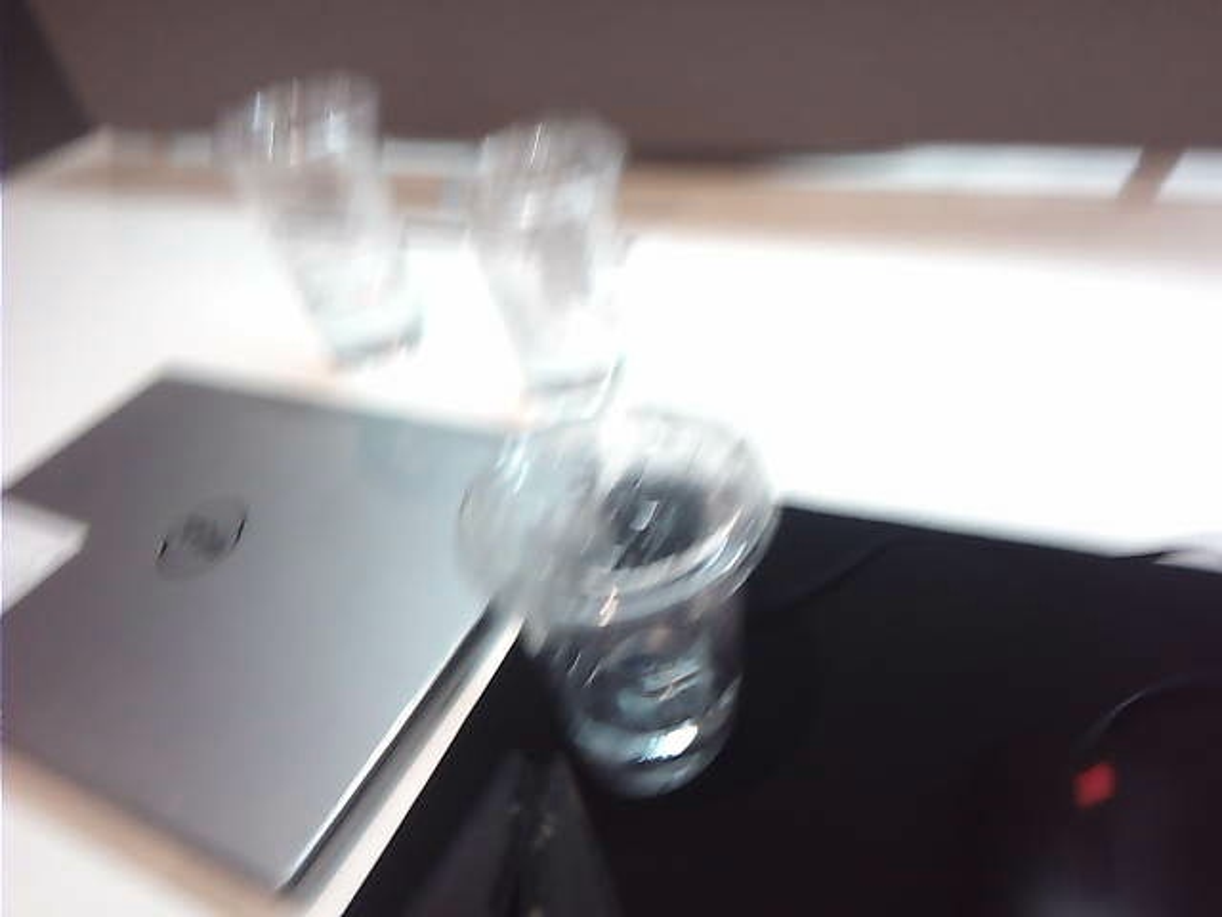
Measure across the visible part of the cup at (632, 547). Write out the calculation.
Actual span ≈ 11.7 cm
Opposite edges: (562, 426), (732, 719)
Span in the image = √((732 − 562)² + (719 − 426)²) = 339 px
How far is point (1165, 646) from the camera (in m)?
0.311
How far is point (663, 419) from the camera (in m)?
0.276
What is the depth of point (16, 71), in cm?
97.4
